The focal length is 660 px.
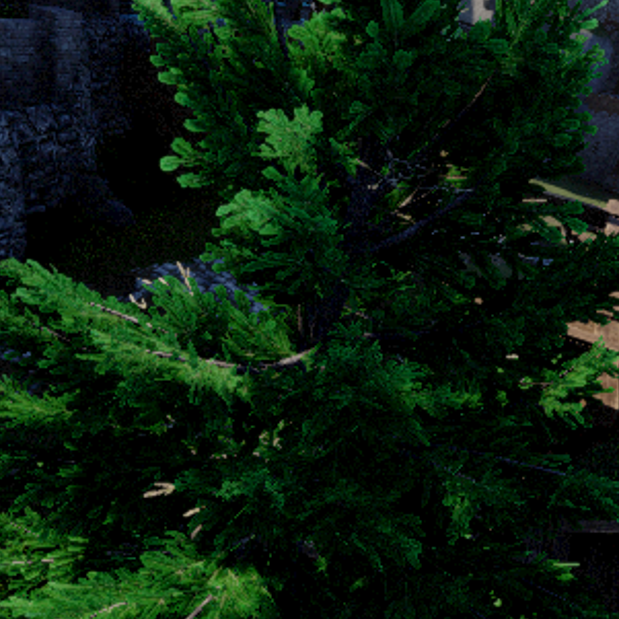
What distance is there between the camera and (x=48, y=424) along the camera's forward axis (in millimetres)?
4132

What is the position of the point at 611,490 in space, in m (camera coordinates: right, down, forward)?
(1.24, 0.77, 2.77)

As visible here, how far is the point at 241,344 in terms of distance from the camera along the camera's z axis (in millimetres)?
3576

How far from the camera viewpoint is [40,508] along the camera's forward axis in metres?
11.3

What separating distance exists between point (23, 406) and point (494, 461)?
2870 millimetres

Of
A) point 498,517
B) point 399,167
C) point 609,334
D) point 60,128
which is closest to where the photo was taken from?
point 498,517

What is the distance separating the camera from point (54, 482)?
396 cm

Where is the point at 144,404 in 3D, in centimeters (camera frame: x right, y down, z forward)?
(-86, 50, 329)

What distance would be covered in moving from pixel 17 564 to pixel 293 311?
10.8 ft

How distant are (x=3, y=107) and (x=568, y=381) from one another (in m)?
16.7

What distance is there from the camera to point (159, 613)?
325 cm

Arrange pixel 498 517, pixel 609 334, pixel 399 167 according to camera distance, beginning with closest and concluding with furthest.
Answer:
1. pixel 498 517
2. pixel 399 167
3. pixel 609 334

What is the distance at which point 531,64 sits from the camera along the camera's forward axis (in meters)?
3.16

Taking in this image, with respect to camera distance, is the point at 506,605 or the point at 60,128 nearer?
the point at 506,605

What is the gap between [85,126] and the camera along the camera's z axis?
19347 mm

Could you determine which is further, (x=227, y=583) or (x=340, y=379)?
(x=227, y=583)

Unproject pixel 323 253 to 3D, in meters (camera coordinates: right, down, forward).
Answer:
(0.04, -0.21, 2.80)

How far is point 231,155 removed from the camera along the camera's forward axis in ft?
10.3

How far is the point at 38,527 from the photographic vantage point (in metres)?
3.73

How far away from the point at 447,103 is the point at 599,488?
2.01 m

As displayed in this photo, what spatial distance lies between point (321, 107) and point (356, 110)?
0.69 metres

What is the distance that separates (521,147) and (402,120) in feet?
1.89
